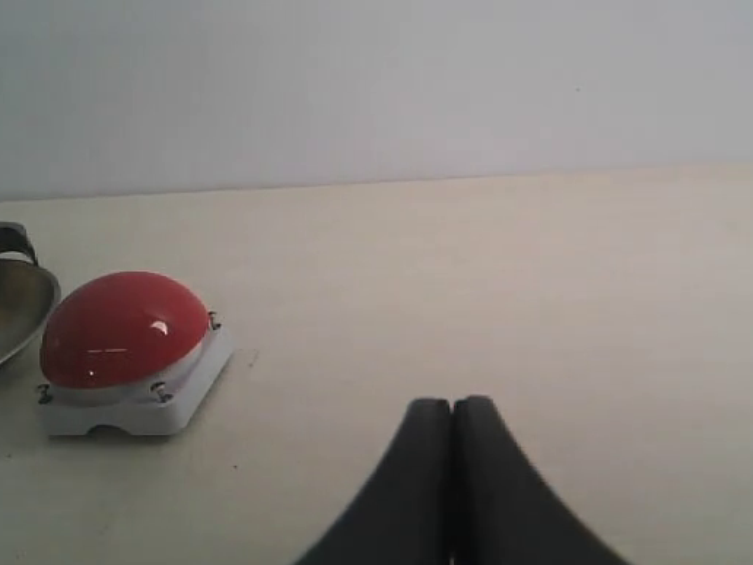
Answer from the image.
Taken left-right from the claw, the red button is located 16.8 centimeters left.
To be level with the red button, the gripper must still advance 25.1 centimeters.
